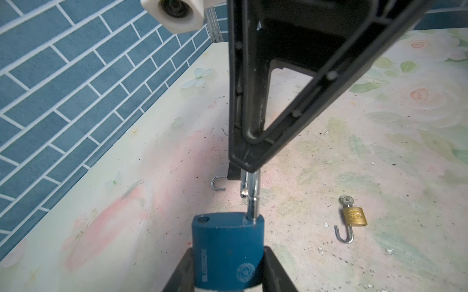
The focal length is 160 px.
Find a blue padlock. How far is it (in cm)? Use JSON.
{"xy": [228, 242], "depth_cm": 7.0}
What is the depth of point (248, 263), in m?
0.07
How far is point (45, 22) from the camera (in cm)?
32.7
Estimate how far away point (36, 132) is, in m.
0.36
